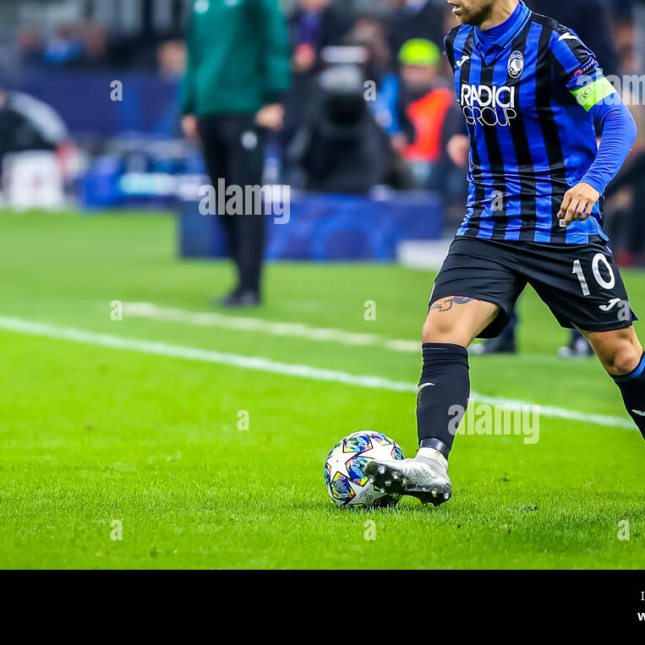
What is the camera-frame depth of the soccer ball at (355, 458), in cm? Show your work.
Opposite edges: (326, 457), (405, 457)
Actual size across the line of sight ≈ 25.5 cm
Apparent size = 405 − 326 = 79 px
Focal length ≈ 1710 px
Depth = focal length × actual size ÷ apparent size = 1710 × 25.5 ÷ 79 = 552.0 cm
